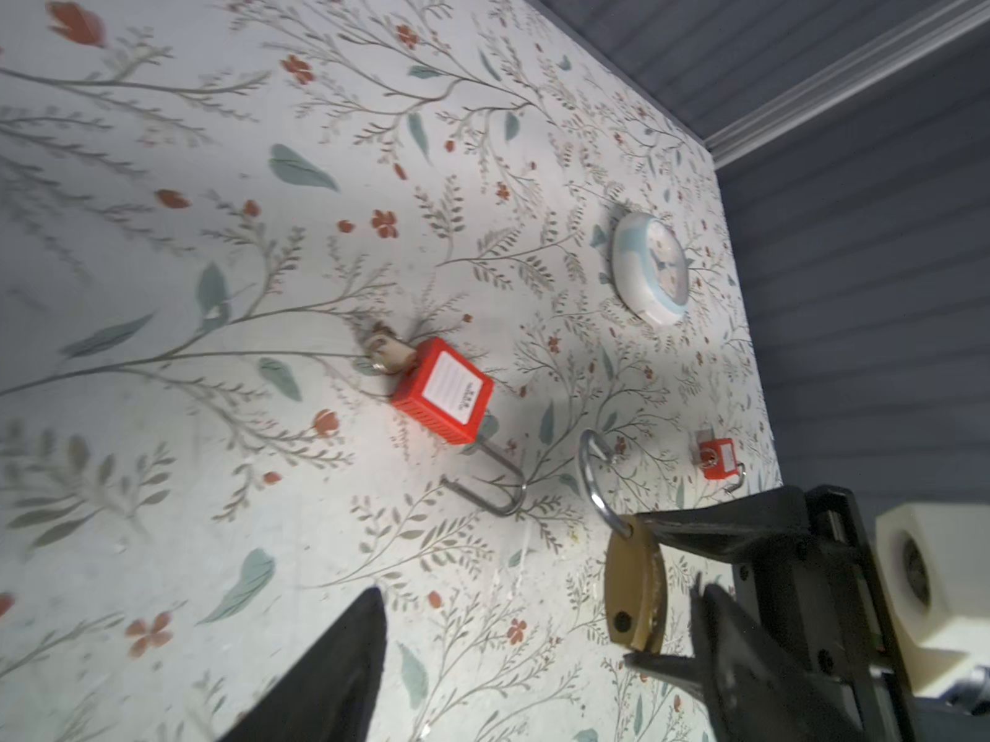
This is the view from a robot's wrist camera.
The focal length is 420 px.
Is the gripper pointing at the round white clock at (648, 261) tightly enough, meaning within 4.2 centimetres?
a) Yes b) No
b
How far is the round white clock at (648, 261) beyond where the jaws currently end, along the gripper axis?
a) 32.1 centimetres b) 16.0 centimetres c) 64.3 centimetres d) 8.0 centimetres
a
